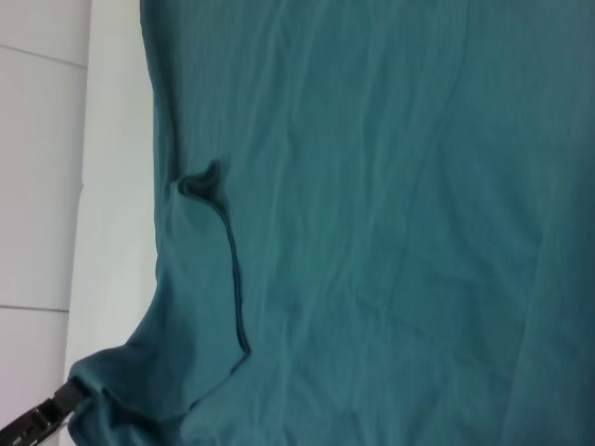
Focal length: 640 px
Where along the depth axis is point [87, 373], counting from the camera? 483mm
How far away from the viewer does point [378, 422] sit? 272mm
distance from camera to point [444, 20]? 275mm
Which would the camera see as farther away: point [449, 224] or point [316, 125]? Point [316, 125]
